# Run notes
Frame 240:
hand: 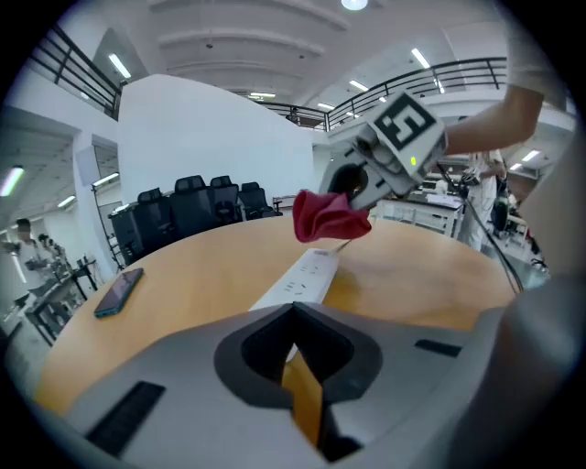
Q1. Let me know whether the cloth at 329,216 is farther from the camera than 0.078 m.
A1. Yes.

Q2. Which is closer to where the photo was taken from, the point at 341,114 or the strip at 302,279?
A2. The strip at 302,279.

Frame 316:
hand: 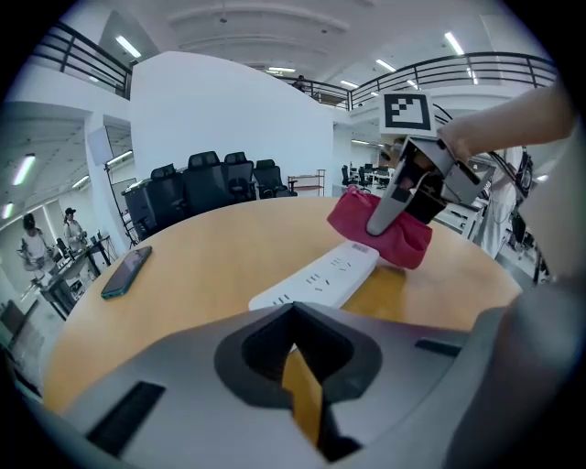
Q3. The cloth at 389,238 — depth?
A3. 0.17 m.

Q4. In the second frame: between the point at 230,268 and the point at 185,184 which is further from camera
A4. The point at 185,184.

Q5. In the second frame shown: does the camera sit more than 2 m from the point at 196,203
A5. No.

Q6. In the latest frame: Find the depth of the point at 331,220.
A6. 0.21 m.

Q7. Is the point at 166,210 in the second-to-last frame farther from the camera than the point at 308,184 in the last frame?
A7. No.

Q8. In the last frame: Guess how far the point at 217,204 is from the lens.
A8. 1.55 m.

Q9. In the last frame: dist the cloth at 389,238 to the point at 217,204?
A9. 1.77 m.

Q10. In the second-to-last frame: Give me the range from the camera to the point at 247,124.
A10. 2.28 m.

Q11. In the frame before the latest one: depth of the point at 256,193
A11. 2.57 m.

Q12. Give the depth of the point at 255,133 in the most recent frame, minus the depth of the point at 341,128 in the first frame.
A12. -1.74 m.

